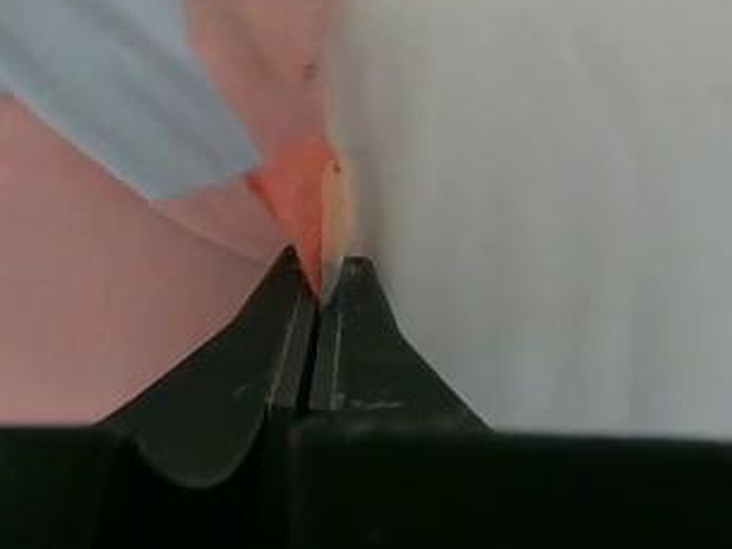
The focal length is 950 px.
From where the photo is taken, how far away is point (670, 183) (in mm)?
225

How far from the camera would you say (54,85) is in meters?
0.204

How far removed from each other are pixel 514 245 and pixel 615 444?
0.627 feet

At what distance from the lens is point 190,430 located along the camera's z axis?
0.080 meters

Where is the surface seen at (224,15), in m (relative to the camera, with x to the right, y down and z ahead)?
(-0.031, -0.056, 0.199)

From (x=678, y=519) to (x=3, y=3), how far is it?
207 mm

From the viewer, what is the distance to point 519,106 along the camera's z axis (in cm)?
22.4

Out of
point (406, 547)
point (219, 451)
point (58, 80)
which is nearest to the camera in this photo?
point (406, 547)

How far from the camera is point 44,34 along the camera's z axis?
20.4 cm

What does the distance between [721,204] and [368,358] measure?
0.507 feet

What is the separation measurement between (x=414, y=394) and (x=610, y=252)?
146 mm

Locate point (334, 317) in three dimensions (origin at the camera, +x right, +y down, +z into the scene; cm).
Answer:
(-0.4, 0.5, 11.3)

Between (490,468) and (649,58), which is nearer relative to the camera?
(490,468)

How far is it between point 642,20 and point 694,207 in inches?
1.88

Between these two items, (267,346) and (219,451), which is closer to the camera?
(219,451)

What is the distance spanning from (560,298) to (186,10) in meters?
0.108

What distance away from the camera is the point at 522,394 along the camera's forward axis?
0.225m

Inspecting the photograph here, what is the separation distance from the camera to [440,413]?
85mm

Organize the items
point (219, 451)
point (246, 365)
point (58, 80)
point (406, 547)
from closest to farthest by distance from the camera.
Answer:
1. point (406, 547)
2. point (219, 451)
3. point (246, 365)
4. point (58, 80)

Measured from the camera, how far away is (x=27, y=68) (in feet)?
0.673

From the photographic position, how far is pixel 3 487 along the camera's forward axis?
0.033 meters

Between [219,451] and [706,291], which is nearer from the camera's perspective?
[219,451]

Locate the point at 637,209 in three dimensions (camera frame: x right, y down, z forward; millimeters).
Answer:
(65, -16, 225)
